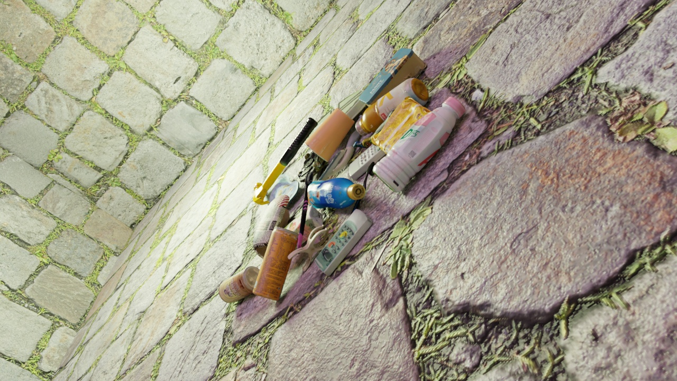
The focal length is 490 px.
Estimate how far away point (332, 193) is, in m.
0.99
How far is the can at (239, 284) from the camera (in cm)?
113.9
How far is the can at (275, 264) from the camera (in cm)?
101.6
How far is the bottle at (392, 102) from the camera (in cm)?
109.0
